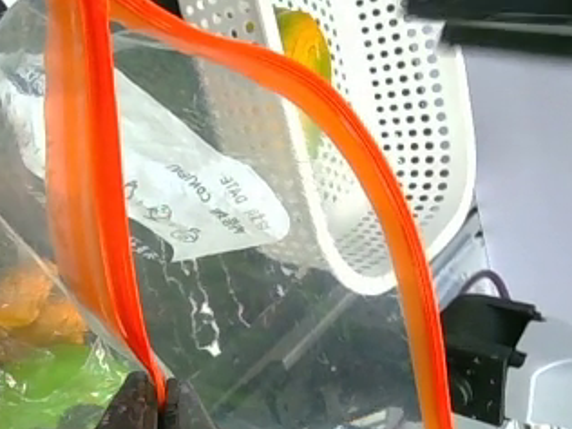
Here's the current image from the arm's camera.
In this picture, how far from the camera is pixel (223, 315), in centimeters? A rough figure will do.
50 centimeters
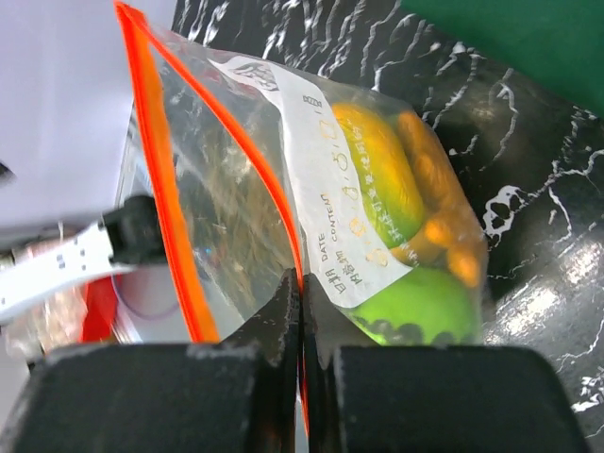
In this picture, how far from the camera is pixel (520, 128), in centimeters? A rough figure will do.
28 centimeters
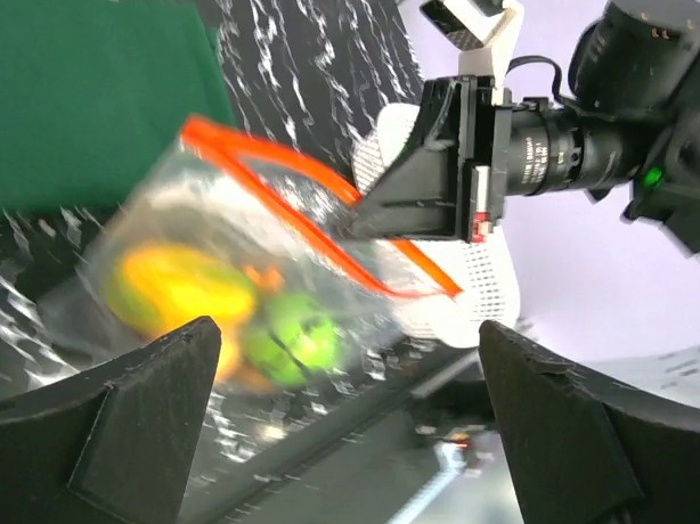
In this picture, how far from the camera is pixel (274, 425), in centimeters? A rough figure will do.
47 centimeters
